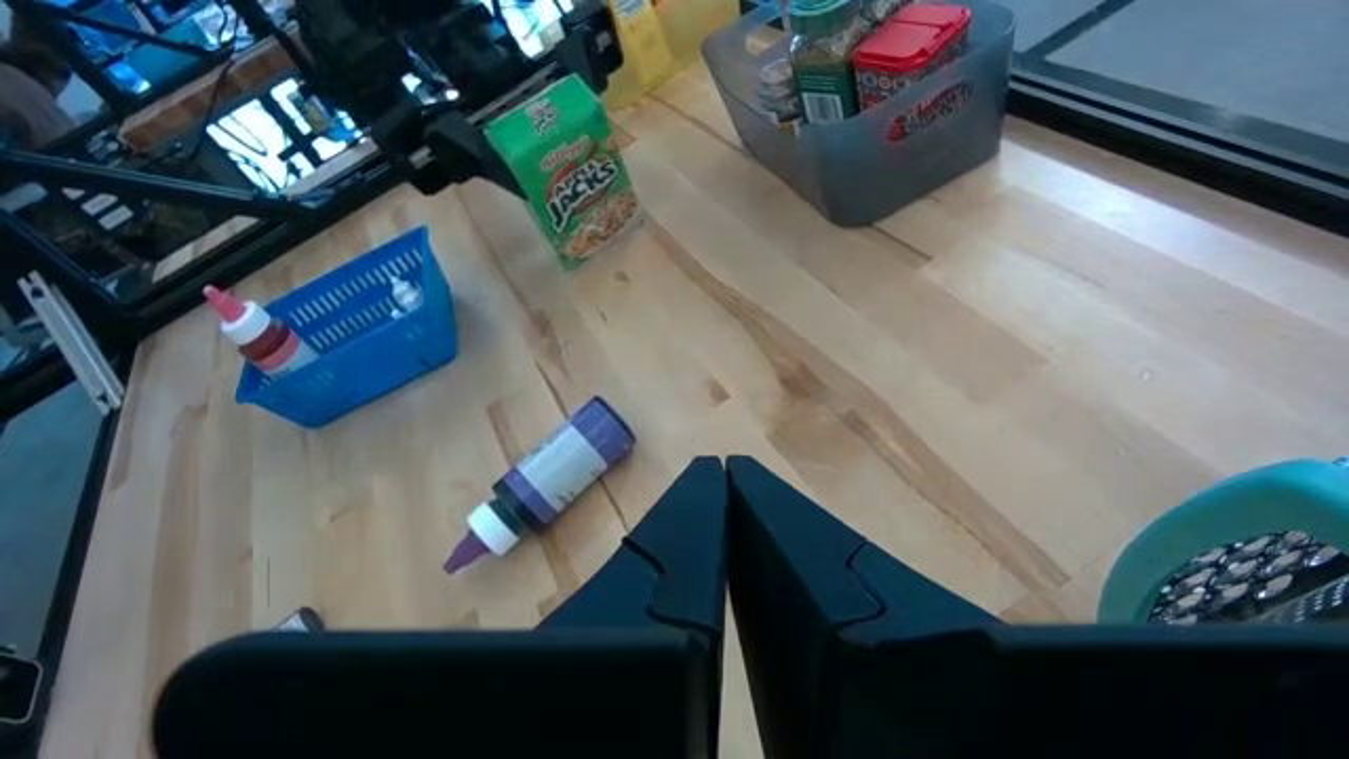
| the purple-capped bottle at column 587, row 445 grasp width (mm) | 34 |
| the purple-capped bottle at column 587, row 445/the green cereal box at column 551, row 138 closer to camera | purple-capped bottle |
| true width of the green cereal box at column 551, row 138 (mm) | 72 |
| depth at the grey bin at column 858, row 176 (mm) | 406 |
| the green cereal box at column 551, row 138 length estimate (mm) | 118 |
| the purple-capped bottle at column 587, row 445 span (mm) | 120 |
